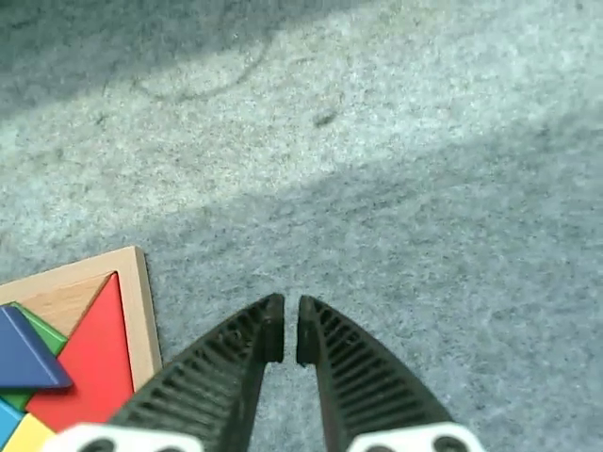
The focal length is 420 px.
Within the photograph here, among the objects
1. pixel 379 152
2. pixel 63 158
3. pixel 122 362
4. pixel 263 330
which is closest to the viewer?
pixel 263 330

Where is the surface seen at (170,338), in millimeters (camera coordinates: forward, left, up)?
(191, 64, -50)

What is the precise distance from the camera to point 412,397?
0.086 m

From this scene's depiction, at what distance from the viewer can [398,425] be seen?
0.080 metres

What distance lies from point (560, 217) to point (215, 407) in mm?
166

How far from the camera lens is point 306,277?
7.49 inches

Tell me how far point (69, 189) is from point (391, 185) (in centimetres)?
16.2

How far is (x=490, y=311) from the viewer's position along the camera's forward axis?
17.7 cm

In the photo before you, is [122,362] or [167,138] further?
[167,138]

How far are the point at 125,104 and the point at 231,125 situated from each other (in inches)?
2.40

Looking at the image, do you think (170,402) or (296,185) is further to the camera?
(296,185)

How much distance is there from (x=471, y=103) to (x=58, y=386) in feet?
0.722

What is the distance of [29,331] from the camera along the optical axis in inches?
7.23

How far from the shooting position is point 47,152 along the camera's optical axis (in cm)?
22.5

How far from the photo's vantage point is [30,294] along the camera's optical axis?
195 millimetres

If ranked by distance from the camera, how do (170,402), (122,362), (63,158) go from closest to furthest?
(170,402), (122,362), (63,158)

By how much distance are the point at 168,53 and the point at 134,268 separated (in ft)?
0.397

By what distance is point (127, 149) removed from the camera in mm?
220

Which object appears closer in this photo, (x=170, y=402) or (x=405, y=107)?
(x=170, y=402)

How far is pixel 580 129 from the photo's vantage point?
0.192 m

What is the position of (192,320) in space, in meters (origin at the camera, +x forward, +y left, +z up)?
(0.191, 0.054, -0.042)

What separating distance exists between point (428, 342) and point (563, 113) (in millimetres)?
122

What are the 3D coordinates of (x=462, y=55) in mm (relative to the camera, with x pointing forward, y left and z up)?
(210, -74, 84)
